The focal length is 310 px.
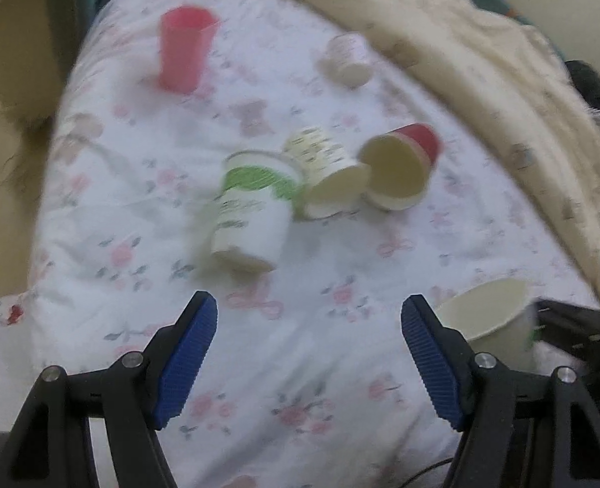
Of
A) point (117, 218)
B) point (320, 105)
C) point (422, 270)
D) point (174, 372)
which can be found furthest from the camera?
point (320, 105)

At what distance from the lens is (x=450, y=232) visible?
0.363 meters

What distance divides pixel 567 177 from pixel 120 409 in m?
0.680

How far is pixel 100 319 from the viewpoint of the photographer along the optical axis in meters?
0.190

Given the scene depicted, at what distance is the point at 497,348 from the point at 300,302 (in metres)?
0.170

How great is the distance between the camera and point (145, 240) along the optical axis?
0.770 feet

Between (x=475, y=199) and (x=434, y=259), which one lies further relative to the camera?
(x=475, y=199)

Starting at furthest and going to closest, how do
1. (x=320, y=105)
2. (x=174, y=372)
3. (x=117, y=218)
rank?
(x=320, y=105) > (x=117, y=218) > (x=174, y=372)

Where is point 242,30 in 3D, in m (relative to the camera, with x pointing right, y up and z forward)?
(-0.096, 0.337, 0.400)

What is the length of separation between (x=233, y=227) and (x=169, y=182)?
0.325 feet

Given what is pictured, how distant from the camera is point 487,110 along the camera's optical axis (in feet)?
1.412

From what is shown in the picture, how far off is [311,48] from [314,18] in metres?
0.131

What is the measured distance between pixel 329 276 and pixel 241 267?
3.34 inches

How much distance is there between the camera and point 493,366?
0.071 meters

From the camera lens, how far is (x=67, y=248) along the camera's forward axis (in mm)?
198

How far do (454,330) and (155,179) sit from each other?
26.6 cm

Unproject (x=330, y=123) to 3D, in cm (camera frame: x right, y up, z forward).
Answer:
(4.0, 15.6, 37.9)

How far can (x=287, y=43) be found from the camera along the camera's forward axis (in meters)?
0.425

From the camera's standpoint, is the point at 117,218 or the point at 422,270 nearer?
the point at 117,218

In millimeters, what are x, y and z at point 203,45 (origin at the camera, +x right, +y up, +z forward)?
(-107, 212, 272)

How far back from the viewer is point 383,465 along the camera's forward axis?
0.672 ft

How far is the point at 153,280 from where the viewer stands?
0.737 ft

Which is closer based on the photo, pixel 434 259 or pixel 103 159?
pixel 103 159
